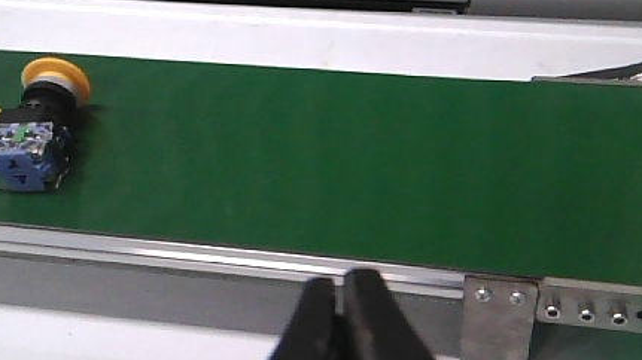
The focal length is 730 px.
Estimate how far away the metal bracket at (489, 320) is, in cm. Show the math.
Actual size: about 3.3 cm
Edge pixels: (462, 318), (531, 325)
Size in the image = sqrt((531 - 462)^2 + (325 - 318)^2) = 69 px
Distance from the camera = focal length * actual size / size in the image = 730 * 3.3 / 69 = 34.9 cm
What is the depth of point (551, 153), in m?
0.398
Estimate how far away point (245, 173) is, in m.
0.399
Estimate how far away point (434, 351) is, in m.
0.390
